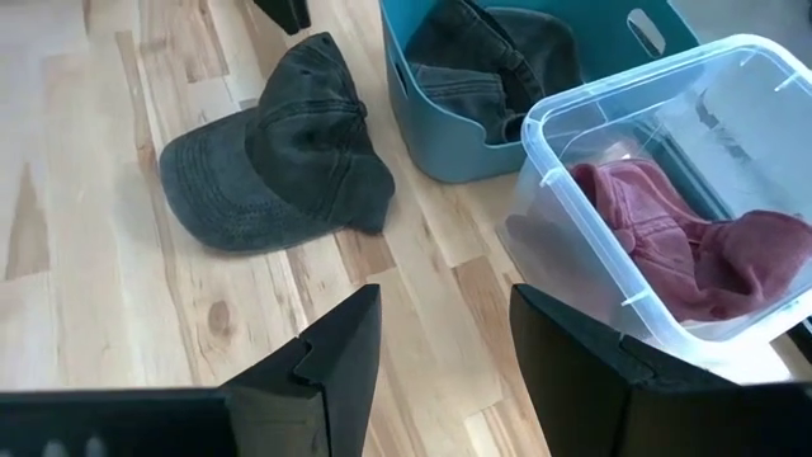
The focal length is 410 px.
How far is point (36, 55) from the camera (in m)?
0.432
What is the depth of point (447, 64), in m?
0.440
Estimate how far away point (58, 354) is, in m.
0.311
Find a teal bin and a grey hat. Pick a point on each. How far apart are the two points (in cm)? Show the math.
Teal bin: pixel (452, 154), depth ≈ 35.3 cm
Grey hat: pixel (277, 177), depth ≈ 34.7 cm
Difference across the image ≈ 15.0 cm
Depth difference = 35.3 − 34.7 = 0.6 cm
Straight-line distance = √(difference across the image² + depth difference²) = √(15.0² + 0.6²) = 15.0 cm
